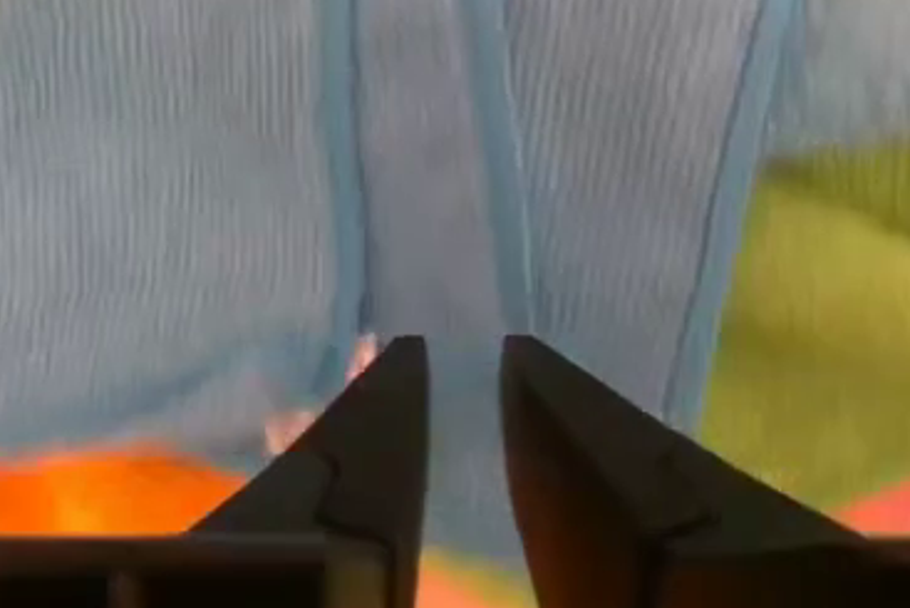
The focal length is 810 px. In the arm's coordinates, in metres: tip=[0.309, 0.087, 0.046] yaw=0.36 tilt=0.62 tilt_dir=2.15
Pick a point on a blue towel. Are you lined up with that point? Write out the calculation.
Blue towel: at (442, 274)
Going straight down, the gripper lands at: (476, 369)
Error right in the picture ≈ -0.004 m
Error up in the picture ≈ 0.014 m
Picture right, in the arm's axes = (cos(yaw), sin(yaw)) = (cos(0.36), sin(0.36)) = (0.936, 0.352)
Picture up, in the arm's axes = (-sin(yaw), cos(yaw)) = (-0.352, 0.936)
Move = error right × picture right + error up × picture up = -0.004 × (0.936, 0.352) + 0.014 × (-0.352, 0.936) = (-0.009, 0.012) m
Goal = tip + move = (0.309, 0.087) + (-0.009, 0.012) = (0.300, 0.099) m
Length of the move = √((-0.009)² + 0.012²) = 0.015 m
Lined up (within 0.02 m)? 0.015 < 0.02, so yes
